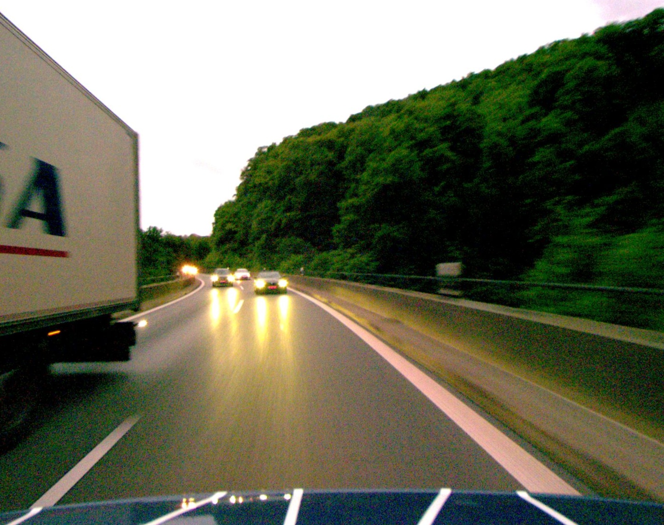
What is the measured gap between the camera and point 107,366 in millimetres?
6751

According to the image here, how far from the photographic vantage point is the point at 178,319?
14927 millimetres

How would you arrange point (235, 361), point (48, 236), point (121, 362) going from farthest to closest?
point (235, 361) > point (121, 362) > point (48, 236)

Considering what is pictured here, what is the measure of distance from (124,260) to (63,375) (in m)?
2.36

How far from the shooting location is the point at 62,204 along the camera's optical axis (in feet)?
15.2

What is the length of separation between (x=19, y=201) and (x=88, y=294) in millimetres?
1638

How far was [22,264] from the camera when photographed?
3.89m

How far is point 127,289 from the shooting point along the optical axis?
6.45 meters

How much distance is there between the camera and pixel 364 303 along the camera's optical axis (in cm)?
1436

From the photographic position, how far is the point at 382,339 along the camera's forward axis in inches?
360

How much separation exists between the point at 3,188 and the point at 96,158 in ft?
6.63

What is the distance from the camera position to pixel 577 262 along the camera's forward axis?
20.1 metres

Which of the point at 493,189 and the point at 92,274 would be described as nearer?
the point at 92,274

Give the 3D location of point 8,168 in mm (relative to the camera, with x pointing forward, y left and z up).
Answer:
(3734, 2925, 850)

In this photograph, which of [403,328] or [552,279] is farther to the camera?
[552,279]

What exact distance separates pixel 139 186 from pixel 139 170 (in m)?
0.28

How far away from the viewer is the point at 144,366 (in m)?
7.67

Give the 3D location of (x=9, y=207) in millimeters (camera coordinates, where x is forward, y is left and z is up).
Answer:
(3734, 2921, 492)

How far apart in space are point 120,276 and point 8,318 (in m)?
2.58

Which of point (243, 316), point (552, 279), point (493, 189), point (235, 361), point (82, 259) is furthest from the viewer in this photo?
point (493, 189)

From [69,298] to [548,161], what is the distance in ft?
279

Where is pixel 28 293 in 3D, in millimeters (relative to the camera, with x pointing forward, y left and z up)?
(3958, 2914, -301)

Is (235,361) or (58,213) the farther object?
(235,361)
